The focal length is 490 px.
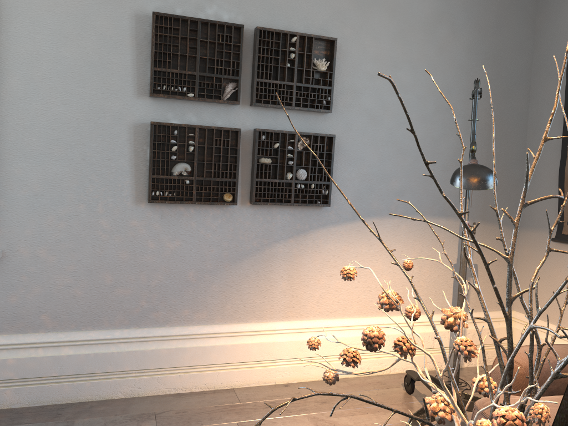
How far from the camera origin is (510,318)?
0.64 metres

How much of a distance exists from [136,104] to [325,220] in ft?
4.04

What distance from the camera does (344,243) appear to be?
2950 millimetres

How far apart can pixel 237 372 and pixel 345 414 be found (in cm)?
64

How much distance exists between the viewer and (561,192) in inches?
26.5

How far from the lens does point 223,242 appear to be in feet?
8.92

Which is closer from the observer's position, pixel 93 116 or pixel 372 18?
pixel 93 116

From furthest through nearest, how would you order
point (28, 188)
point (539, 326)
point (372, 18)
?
point (372, 18)
point (28, 188)
point (539, 326)

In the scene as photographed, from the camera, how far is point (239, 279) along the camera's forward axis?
109 inches

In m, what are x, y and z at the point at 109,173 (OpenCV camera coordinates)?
(-0.89, -0.18, 2.51)

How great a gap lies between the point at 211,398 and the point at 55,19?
6.78 ft

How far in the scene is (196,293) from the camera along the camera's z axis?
2693mm

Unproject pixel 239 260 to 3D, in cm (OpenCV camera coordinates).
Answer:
(-25, 28, 276)

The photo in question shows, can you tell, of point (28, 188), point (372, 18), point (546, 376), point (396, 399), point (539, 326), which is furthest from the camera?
point (372, 18)

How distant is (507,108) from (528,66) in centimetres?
33

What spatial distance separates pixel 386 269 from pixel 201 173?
4.21 ft

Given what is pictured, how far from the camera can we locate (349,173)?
293 centimetres

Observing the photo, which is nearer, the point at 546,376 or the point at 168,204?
the point at 546,376

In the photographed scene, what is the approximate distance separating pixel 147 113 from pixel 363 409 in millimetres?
1903

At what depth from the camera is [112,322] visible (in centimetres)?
257

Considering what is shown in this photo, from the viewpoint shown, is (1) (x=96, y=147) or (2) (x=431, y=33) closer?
(1) (x=96, y=147)

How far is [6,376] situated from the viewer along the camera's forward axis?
2391 millimetres

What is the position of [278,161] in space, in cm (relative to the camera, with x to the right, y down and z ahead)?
(-3, -27, 271)
